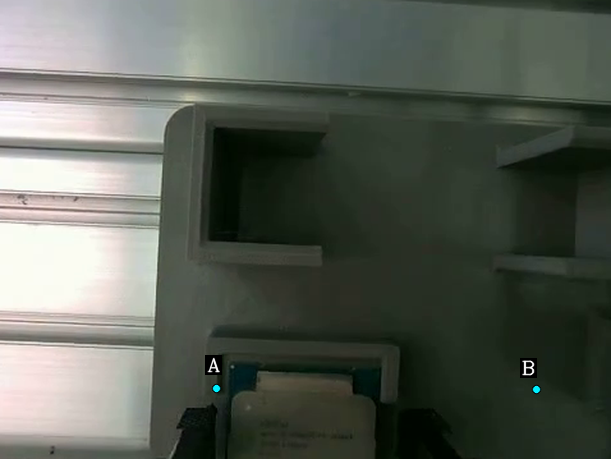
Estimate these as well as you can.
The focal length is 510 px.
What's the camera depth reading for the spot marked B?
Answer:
6.6 in
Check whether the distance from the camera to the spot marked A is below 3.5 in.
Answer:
nope
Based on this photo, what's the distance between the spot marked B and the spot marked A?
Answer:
4.1 in
